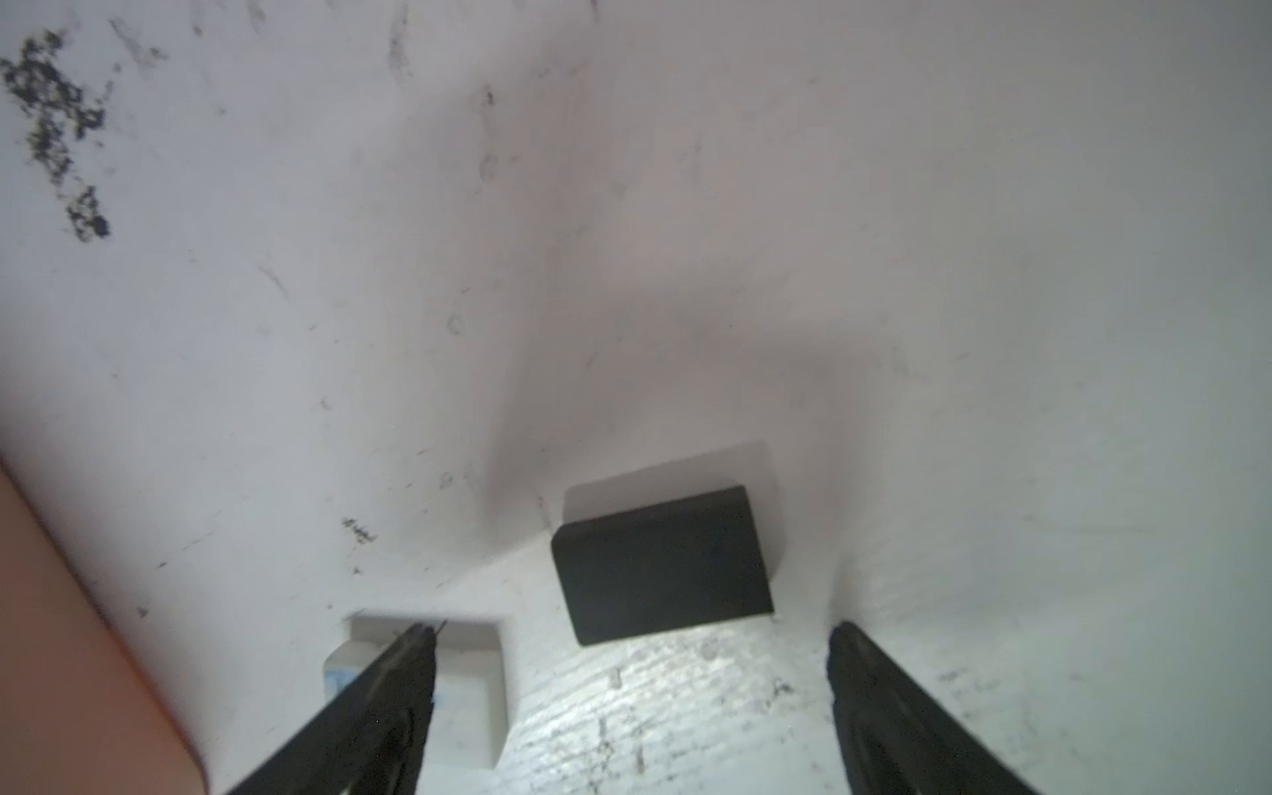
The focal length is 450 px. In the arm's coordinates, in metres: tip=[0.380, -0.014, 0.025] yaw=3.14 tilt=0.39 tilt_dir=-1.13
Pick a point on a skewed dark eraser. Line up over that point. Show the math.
Skewed dark eraser: pixel (660, 567)
Where the gripper would land: (637, 637)
Offset right in the picture ≈ 0.005 m
Offset up in the picture ≈ 0.016 m
Picture right, in the arm's axes = (cos(yaw), sin(yaw)) = (cos(3.14), sin(3.14)) = (-1.000, 0.002)
Picture up, in the arm's axes = (-sin(yaw), cos(yaw)) = (-0.002, -1.000)
Move = offset right × picture right + offset up × picture up = 0.005 × (-1.000, 0.002) + 0.016 × (-0.002, -1.000) = (-0.005, -0.016) m
Goal = tip + move = (0.380, -0.014) + (-0.005, -0.016) = (0.375, -0.030) m
Length of the move = √((-0.005)² + (-0.016)²) = 0.017 m
Lined up before moving (within 0.02 m)? 0.017 < 0.02, so yes
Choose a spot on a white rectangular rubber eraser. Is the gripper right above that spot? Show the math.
White rectangular rubber eraser: pixel (470, 702)
Where the gripper would land: (637, 637)
Offset right in the picture ≈ -0.045 m
Offset up in the picture ≈ -0.027 m
Picture right, in the arm's axes = (cos(yaw), sin(yaw)) = (cos(3.14), sin(3.14)) = (-1.000, 0.002)
Picture up, in the arm's axes = (-sin(yaw), cos(yaw)) = (-0.002, -1.000)
Move = offset right × picture right + offset up × picture up = -0.045 × (-1.000, 0.002) + (-0.027) × (-0.002, -1.000) = (0.045, 0.027) m
Goal = tip + move = (0.380, -0.014) + (0.045, 0.027) = (0.425, 0.013) m
Length of the move = √(0.045² + 0.027²) = 0.052 m
Lined up (within 0.02 m)? 0.052 ≥ 0.02, so no
